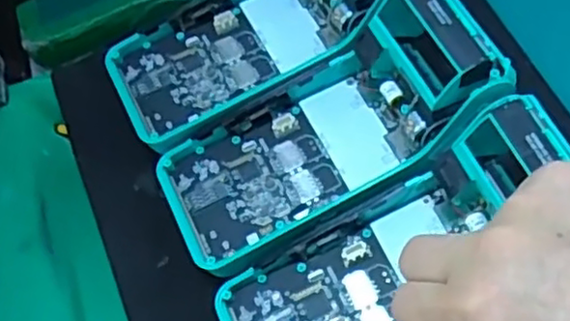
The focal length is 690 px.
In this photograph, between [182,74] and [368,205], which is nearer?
[368,205]

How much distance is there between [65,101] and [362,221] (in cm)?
19.1

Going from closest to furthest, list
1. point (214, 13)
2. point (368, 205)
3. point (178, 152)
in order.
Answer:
1. point (368, 205)
2. point (178, 152)
3. point (214, 13)

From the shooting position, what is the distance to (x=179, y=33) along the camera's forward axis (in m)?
0.41

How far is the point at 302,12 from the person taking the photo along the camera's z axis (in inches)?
16.03

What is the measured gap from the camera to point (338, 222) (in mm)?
333

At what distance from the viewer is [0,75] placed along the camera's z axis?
441mm

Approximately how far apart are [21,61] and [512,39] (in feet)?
1.01

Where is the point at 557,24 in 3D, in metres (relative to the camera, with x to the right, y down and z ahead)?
(0.159, -0.080, 0.392)

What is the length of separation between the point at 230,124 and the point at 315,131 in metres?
0.05

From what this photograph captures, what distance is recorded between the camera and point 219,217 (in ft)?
1.14

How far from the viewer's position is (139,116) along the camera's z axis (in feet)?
1.25

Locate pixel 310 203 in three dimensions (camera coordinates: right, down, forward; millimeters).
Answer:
(13, 22, 344)

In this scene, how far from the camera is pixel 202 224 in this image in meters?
0.35

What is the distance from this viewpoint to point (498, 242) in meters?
0.21

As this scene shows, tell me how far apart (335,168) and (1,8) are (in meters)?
0.24

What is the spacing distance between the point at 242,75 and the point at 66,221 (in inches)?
5.03

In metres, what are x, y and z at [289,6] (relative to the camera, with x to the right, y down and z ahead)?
(0.003, -0.090, 0.410)

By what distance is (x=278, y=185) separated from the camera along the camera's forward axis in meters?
0.35

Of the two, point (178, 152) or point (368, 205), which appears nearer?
point (368, 205)

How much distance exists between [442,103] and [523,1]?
0.13 meters

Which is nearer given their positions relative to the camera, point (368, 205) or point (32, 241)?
point (368, 205)

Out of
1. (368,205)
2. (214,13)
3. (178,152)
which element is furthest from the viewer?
(214,13)
